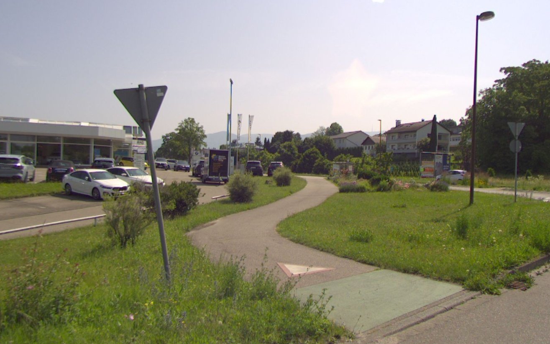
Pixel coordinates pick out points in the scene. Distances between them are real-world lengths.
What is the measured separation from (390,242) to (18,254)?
27.7 ft

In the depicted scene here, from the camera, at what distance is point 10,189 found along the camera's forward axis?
21.3 meters

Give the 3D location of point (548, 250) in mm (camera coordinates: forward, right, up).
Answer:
(7242, 4704, -1303)

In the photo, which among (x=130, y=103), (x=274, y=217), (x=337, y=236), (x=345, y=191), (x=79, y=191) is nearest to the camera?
(x=130, y=103)

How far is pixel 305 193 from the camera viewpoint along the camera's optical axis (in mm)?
24093

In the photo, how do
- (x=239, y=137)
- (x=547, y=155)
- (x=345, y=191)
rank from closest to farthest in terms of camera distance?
(x=345, y=191)
(x=239, y=137)
(x=547, y=155)

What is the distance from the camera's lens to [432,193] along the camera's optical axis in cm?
2352

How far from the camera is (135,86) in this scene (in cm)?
453

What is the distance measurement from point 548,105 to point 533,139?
746 centimetres

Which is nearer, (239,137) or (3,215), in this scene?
(3,215)

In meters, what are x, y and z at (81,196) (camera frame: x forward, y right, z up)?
(22.36, -10.53, -1.26)

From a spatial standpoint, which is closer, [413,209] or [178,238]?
[178,238]

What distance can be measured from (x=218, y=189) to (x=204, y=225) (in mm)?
14413

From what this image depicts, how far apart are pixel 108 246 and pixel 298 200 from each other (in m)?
12.8

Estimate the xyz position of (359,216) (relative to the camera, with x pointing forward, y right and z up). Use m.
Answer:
(15.06, 3.02, -1.54)

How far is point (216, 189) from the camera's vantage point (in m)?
27.3

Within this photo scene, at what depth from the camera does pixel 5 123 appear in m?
42.5

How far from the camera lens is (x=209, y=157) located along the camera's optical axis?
31674mm

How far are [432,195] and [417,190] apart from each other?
297 cm

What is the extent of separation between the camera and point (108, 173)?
22783 mm

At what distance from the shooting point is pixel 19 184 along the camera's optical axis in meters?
22.4

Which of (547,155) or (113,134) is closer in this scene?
(113,134)

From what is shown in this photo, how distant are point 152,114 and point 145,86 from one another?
31 cm
